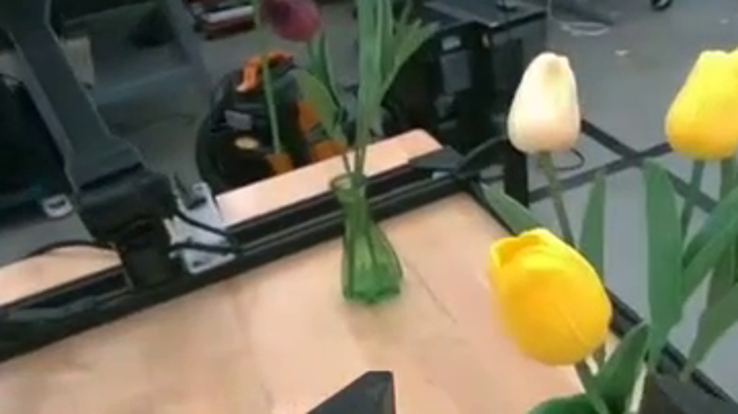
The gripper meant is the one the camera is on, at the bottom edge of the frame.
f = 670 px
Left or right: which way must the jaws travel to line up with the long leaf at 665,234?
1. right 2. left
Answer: 1. right
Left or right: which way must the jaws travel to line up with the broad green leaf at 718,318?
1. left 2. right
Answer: 2. right
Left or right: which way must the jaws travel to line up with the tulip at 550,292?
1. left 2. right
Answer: 2. right
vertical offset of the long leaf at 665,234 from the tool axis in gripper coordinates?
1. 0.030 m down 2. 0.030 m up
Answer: 1. 0.030 m down
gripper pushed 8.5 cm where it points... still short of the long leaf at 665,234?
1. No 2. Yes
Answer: 2. Yes
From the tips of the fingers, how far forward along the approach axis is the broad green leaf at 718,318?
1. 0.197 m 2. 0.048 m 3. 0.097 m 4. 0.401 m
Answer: 1. 0.197 m
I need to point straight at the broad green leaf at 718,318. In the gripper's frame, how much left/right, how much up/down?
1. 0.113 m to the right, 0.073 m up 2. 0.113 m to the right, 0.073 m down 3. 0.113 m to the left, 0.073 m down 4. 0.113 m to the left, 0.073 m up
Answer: 2. 0.113 m to the right, 0.073 m down
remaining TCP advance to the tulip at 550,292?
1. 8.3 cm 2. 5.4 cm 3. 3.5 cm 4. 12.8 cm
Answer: 1. 8.3 cm
